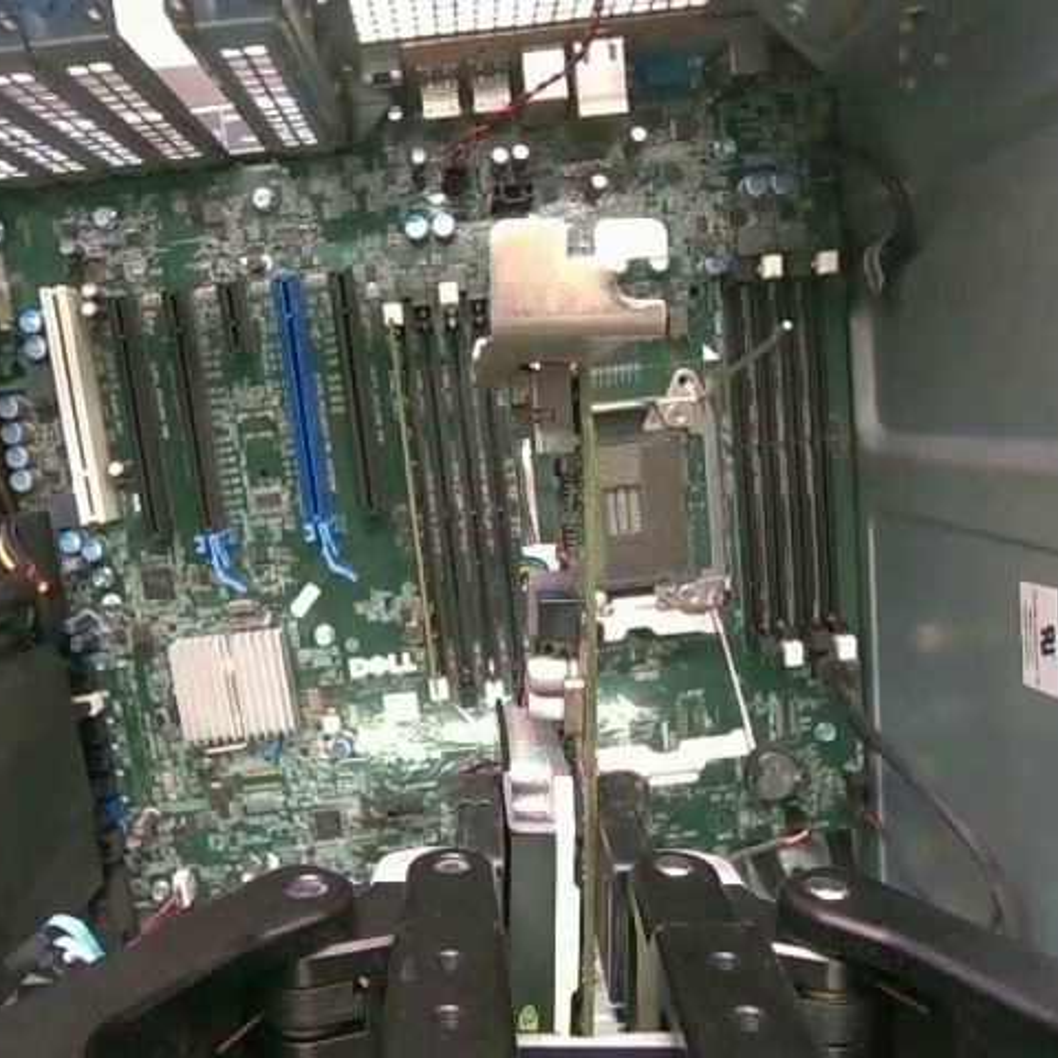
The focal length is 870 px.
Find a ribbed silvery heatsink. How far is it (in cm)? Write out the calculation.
Location: (230, 682)
Edge pixels: (174, 693), (292, 675)
Apparent size = sqrt((292 - 174)^2 + (693 - 675)^2) = 119 px
Actual size ≈ 4.6 cm
Depth = focal length * actual size / apparent size = 870 * 4.6 / 119 = 33.6 cm
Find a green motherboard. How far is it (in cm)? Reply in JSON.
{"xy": [276, 574], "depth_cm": 33.6}
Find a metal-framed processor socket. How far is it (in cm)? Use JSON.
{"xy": [640, 508], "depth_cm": 33.4}
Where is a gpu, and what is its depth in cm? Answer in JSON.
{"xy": [545, 748], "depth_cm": 16.2}
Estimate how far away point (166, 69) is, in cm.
23.1
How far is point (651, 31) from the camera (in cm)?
28.8
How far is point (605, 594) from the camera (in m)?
0.337
